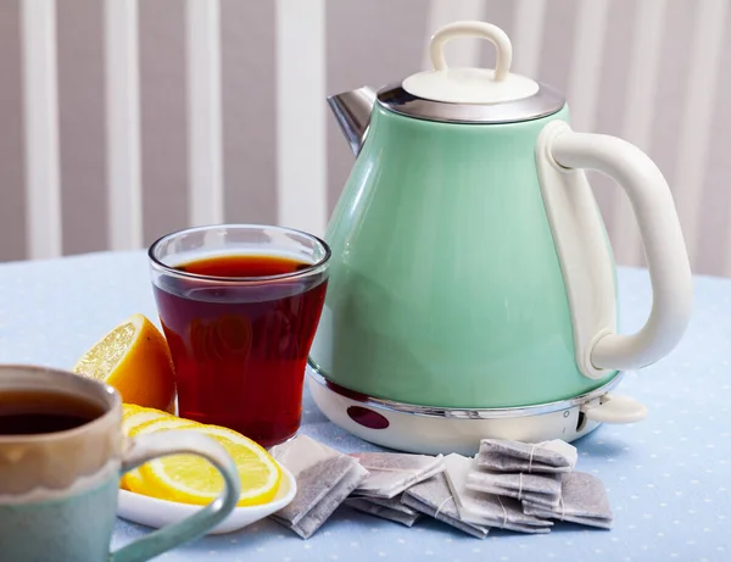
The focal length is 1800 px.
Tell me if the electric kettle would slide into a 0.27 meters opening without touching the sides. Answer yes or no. Yes.
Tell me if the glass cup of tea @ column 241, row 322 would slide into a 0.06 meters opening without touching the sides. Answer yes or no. No.
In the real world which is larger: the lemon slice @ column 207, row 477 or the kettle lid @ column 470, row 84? kettle lid
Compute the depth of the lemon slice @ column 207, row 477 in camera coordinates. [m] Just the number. 0.838
